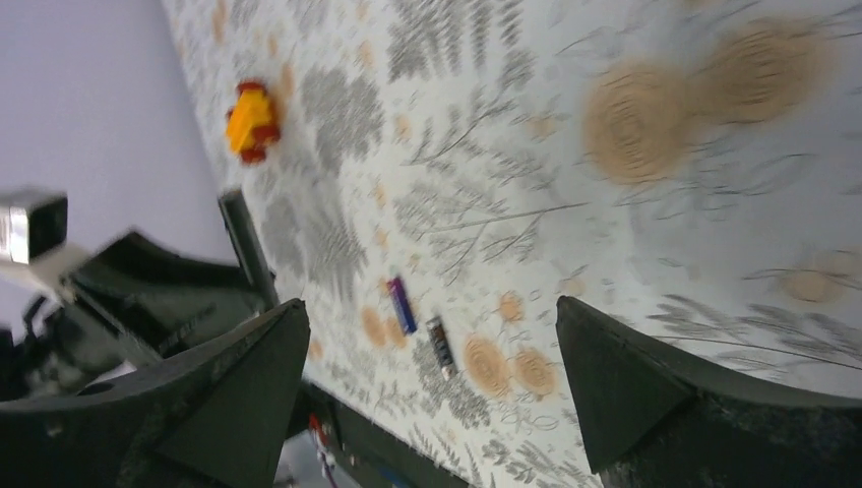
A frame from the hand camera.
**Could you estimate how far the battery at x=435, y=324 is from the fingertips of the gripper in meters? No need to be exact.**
The fingertips are 0.17 m from the battery at x=435, y=324.

